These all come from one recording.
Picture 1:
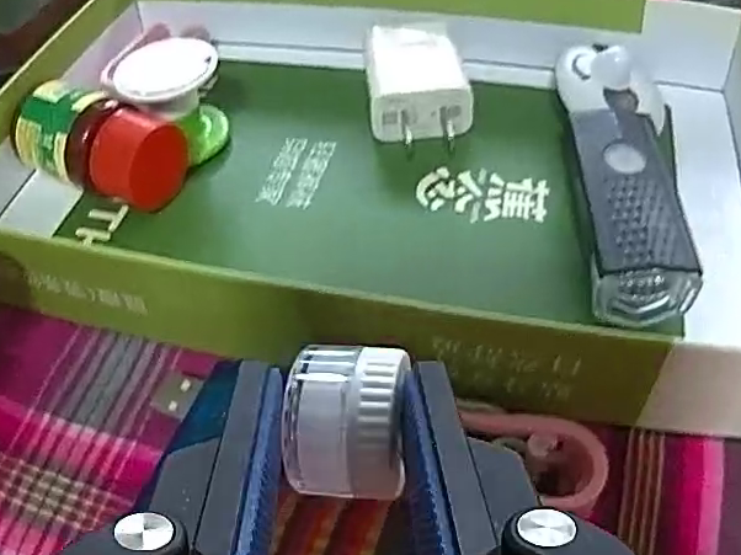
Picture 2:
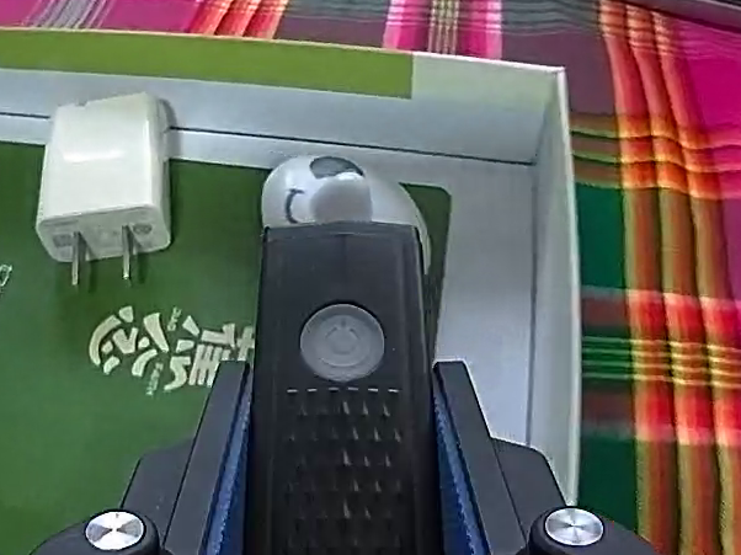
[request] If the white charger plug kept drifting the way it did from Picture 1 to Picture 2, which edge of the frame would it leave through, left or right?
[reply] left
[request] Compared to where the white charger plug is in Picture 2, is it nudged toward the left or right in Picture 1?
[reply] right
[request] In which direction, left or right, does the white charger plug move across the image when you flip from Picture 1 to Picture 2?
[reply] left
